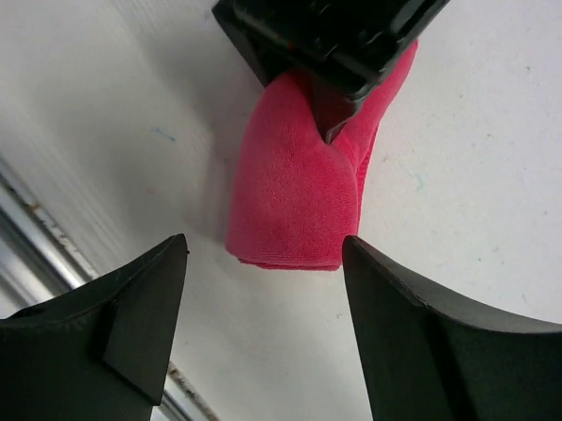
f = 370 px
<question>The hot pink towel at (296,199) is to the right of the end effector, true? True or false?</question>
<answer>True</answer>
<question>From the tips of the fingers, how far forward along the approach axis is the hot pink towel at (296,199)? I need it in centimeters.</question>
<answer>Approximately 4.3 cm.</answer>
